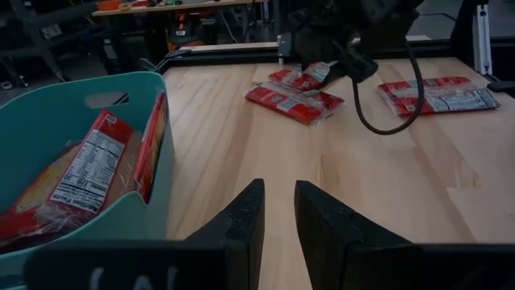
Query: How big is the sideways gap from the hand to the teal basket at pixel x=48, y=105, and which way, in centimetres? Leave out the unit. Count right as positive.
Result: -28.6
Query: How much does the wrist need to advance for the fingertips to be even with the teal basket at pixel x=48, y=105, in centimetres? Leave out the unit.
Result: 23.7
